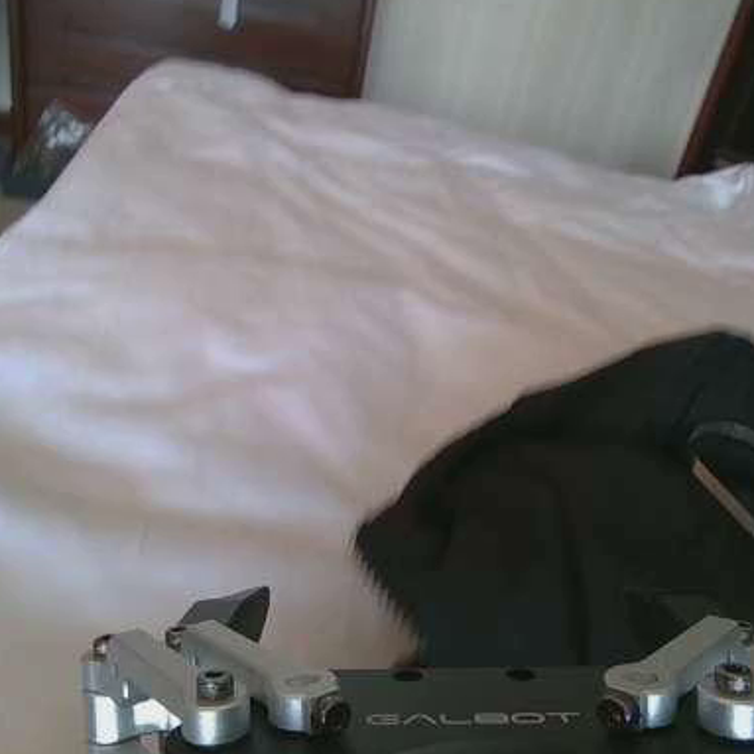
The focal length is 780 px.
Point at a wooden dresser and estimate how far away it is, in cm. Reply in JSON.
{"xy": [99, 8], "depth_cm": 250.8}
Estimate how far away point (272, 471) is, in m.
0.38
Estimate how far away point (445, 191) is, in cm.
96.7
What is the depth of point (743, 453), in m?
0.41
